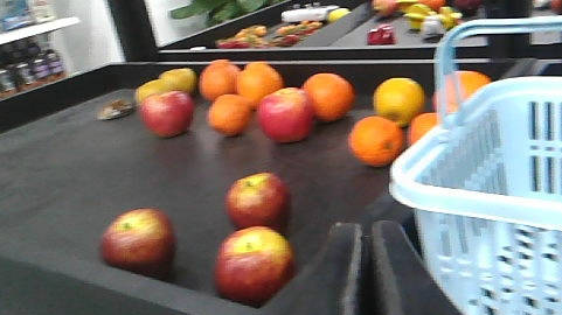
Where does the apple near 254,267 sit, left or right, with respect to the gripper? left
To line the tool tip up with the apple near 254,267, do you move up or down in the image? down
